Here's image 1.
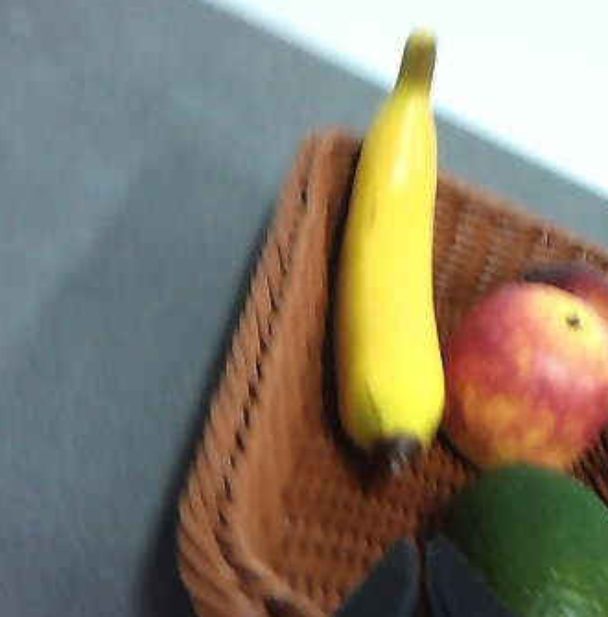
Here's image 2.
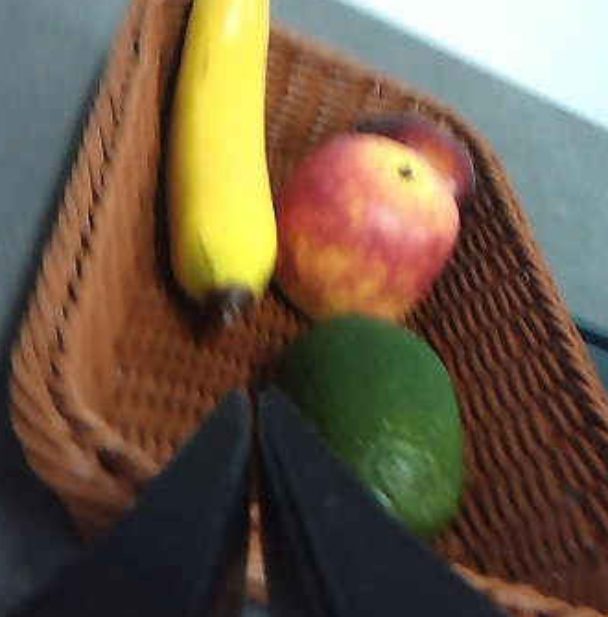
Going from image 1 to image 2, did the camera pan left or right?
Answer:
Right.
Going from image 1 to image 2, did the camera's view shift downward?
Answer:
Yes.
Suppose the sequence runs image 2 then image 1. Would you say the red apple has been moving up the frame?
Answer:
No.
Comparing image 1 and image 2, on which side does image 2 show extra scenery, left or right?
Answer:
Right.
